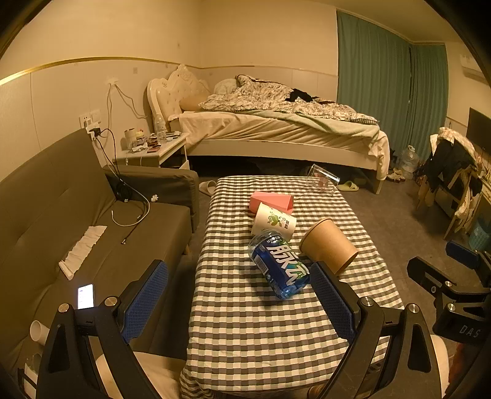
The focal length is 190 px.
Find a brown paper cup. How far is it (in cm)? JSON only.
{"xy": [330, 250], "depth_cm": 28.3}
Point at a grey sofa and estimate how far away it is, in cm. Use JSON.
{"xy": [76, 230], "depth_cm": 62.6}
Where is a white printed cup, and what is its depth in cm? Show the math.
Location: (273, 221)
Opposite edges: (254, 218), (294, 230)
Apparent size = √((294 − 254)² + (230 − 218)²) = 42 px
Actual size ≈ 8.4 cm
Depth = focal length × actual size / apparent size = 190 × 8.4 / 42 = 38.0 cm
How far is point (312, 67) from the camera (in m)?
2.04
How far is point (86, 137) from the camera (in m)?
0.68
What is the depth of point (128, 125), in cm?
112.0
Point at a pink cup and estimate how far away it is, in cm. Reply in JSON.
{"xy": [271, 201], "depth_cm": 42.1}
